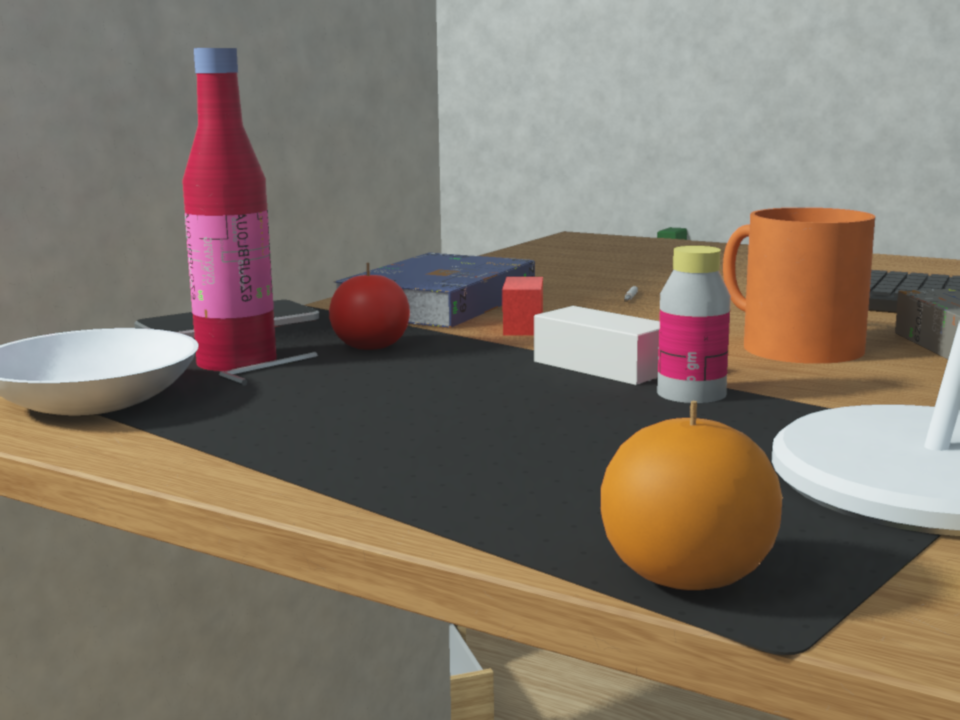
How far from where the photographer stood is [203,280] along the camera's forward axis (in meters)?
0.823

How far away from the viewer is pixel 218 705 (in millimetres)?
1345

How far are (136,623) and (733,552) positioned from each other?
3.023ft

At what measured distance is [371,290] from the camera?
865 mm

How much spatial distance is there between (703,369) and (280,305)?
17.20 inches

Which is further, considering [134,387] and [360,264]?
[360,264]

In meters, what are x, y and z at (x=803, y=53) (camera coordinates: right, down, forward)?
(0.811, -0.768, 2.829)

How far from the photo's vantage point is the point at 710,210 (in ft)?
9.931

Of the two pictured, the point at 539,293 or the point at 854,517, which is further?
the point at 539,293

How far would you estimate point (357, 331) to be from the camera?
0.865 meters

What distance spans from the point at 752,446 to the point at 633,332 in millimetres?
320

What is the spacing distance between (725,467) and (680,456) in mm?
18

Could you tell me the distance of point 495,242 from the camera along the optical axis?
10.949 feet

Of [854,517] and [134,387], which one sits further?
[134,387]

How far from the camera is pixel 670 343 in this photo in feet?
2.437

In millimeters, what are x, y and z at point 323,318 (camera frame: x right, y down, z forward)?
(-140, -37, 1006)

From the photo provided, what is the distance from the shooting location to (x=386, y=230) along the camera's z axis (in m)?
1.520
